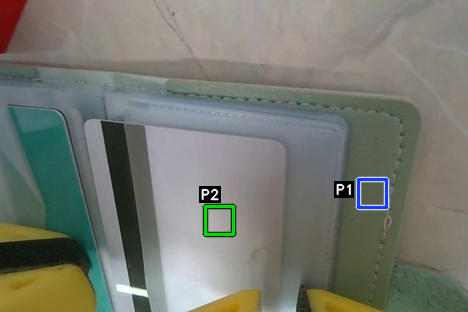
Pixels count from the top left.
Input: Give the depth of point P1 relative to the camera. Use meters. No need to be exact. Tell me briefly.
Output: Around 0.08 meters.
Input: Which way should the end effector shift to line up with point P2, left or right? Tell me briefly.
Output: Should be left.
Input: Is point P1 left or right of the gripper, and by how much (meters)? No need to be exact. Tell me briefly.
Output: Best guess: 0.02 meters to the right.
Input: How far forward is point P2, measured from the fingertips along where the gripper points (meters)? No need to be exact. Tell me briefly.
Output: Point P2: 0.01 meters.
